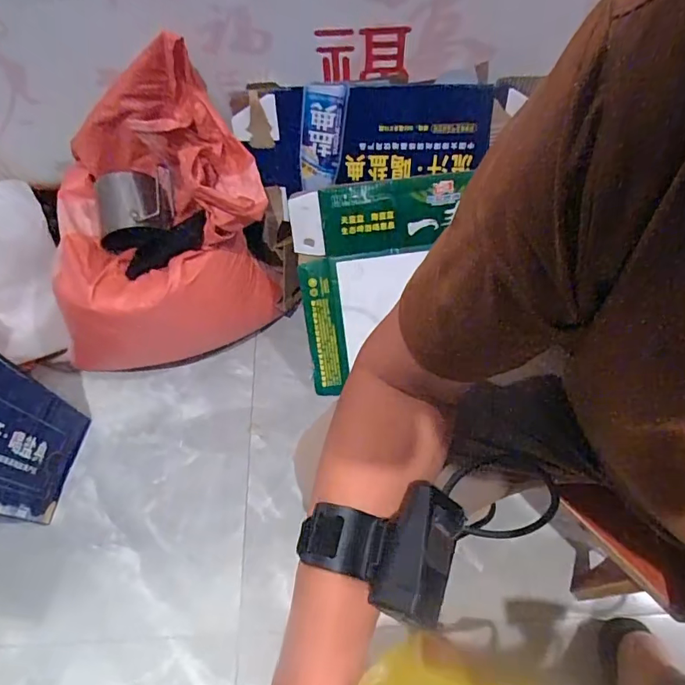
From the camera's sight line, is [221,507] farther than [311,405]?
No

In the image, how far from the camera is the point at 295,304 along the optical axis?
97.0cm

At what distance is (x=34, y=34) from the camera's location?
0.734 m

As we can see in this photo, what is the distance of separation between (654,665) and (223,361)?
81.8 cm

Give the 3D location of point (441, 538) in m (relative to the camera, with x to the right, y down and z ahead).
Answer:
(0.053, 0.106, 0.250)

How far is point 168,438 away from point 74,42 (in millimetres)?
684

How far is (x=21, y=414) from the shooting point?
72.6cm

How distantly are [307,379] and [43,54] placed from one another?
0.712m

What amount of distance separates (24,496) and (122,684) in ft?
1.068

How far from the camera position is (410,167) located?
803 millimetres

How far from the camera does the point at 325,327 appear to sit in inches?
34.56

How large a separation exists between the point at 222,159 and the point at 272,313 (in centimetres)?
31.3

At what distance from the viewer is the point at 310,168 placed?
2.699 ft

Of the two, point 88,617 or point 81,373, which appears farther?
point 81,373

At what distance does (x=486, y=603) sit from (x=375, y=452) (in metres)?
0.573

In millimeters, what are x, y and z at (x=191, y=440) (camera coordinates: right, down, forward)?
(-287, 186, 878)

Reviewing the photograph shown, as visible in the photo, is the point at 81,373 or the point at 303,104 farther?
the point at 81,373

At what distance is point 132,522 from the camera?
2.622ft

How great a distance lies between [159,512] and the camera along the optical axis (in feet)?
2.636

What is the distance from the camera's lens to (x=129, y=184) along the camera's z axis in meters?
0.800

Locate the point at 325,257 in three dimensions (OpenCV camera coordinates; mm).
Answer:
(-31, -154, 845)
